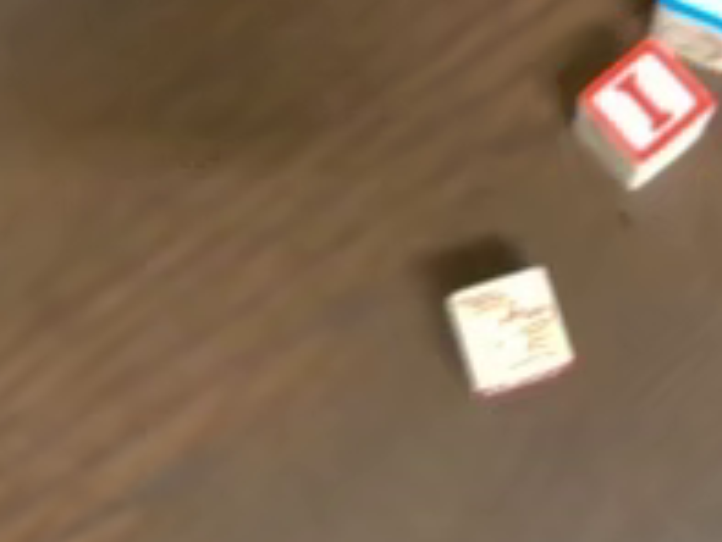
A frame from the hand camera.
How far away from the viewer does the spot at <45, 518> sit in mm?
approximately 391 millimeters
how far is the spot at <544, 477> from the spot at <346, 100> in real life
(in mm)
approximately 142 millimeters
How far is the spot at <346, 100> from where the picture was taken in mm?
approximately 408 millimeters
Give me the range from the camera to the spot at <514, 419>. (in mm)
approximately 379 millimeters
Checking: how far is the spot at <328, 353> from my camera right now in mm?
approximately 391 millimeters
